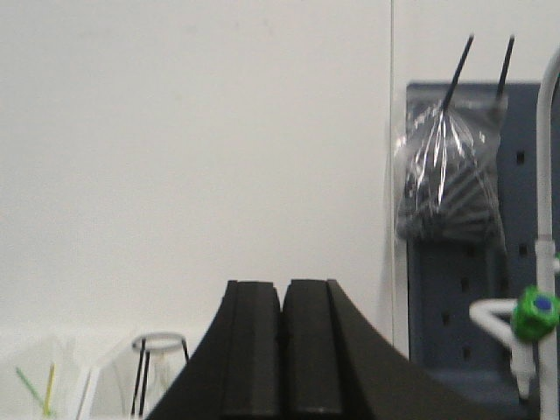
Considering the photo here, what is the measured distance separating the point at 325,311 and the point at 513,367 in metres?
0.506

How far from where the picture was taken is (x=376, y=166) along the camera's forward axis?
82.3 centimetres

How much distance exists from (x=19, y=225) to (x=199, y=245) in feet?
1.111

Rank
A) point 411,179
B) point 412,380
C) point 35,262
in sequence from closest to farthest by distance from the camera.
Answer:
point 412,380, point 411,179, point 35,262

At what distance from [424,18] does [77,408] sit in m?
0.869

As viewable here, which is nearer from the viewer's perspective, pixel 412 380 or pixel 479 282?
pixel 412 380

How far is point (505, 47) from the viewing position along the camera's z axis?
0.834 m

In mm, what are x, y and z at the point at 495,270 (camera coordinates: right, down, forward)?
(389, 133, 785)

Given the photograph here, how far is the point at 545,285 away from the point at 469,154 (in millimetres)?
241

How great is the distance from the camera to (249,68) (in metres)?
0.826

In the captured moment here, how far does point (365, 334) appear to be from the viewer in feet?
0.294

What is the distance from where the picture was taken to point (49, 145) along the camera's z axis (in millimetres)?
818

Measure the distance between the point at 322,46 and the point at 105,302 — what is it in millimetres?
634

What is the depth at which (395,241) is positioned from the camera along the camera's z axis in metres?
0.804

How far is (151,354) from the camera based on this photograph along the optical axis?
0.648 meters

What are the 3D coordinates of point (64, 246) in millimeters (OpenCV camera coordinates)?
(-405, 92, 813)

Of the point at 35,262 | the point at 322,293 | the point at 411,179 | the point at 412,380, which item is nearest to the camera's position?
the point at 412,380

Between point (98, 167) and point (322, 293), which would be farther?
point (98, 167)

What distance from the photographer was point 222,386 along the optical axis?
73mm

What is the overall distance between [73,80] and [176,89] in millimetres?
195

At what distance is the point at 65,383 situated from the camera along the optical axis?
30.49 inches

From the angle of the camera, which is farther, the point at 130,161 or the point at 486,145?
the point at 130,161

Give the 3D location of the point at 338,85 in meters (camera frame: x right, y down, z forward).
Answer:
(0.111, -0.215, 0.827)
